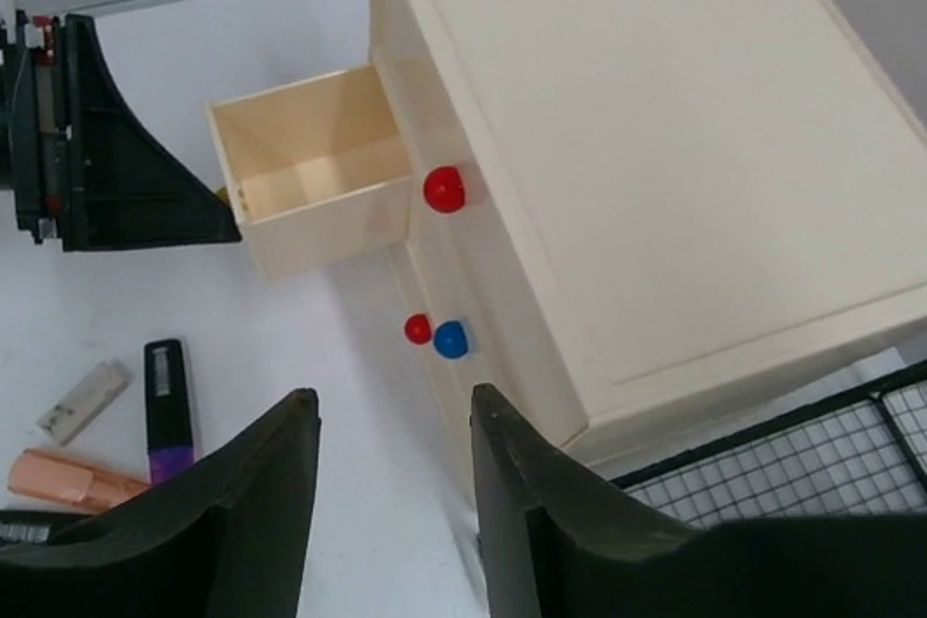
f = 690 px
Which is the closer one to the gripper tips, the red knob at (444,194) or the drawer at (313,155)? The red knob.
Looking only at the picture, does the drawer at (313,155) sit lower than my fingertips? No.
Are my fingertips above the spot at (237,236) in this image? No.
